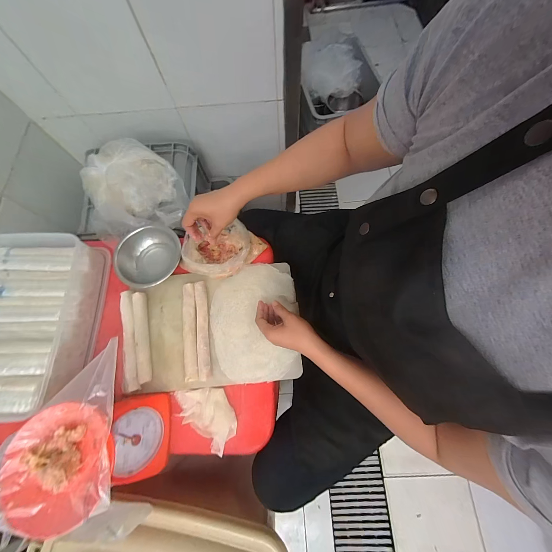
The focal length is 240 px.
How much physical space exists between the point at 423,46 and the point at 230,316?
51.6cm

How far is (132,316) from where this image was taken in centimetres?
55.2

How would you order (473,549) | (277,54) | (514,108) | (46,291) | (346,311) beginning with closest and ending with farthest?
1. (514,108)
2. (346,311)
3. (46,291)
4. (277,54)
5. (473,549)

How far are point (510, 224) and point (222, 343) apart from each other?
509 millimetres

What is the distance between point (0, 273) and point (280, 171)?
68.2 centimetres

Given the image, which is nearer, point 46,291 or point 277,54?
point 46,291

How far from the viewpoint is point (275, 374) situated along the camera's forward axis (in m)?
0.512

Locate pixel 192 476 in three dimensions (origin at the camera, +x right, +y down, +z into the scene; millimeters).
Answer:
(-231, 559, 670)

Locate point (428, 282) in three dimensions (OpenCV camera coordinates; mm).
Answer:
(141, 6, 223)

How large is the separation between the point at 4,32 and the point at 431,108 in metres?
0.944

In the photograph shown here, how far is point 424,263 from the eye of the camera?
22.7 cm

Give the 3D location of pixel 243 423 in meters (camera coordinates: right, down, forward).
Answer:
(-0.067, 0.306, 0.500)

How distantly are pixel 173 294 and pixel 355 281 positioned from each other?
452 millimetres

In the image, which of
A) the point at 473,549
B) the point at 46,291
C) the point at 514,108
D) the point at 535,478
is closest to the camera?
the point at 514,108

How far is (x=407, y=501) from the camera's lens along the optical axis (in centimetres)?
91.6

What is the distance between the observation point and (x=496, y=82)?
171 millimetres

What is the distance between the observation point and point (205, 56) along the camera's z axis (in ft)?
2.166

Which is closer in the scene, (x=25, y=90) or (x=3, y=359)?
(x=3, y=359)

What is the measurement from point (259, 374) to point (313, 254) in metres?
0.298

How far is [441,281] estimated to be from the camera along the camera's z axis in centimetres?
21.8

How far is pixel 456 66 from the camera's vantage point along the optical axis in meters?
0.187

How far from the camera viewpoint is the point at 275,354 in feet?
1.722

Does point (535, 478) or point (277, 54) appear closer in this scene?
point (535, 478)
